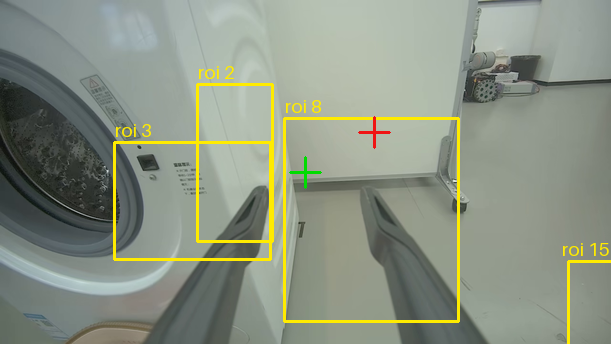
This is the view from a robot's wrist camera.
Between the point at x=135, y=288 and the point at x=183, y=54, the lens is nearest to the point at x=183, y=54.
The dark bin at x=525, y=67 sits 231.9 cm from the camera.
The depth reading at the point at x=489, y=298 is 54.5 cm.
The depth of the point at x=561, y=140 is 119.2 cm.
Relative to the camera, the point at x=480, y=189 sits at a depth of 93.0 cm.
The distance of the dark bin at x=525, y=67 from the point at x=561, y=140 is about 178.2 cm.
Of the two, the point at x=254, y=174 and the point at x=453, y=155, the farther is the point at x=453, y=155.
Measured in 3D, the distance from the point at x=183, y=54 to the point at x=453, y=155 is 97.3 cm.
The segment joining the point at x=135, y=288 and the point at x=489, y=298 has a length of 77.0 cm.
